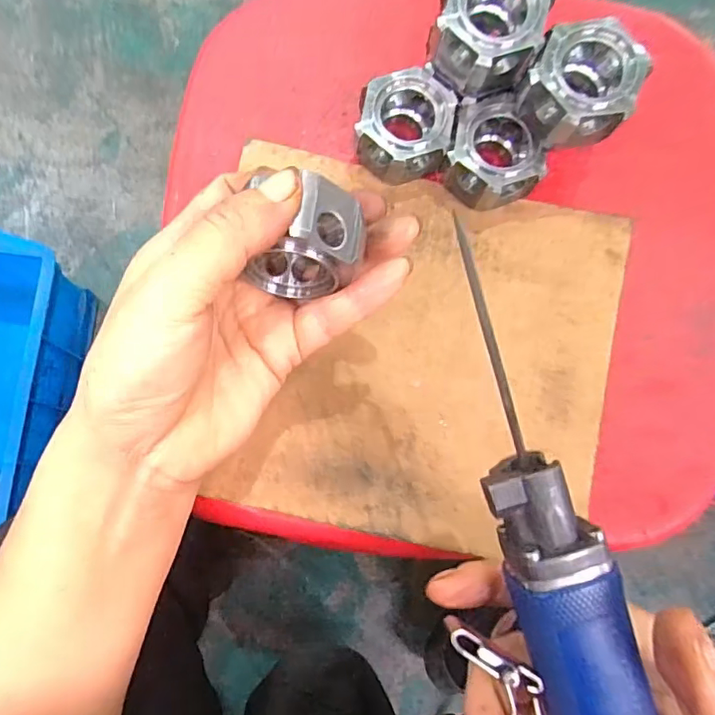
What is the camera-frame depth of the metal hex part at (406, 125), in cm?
26.9
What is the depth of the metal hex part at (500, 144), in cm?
26.5
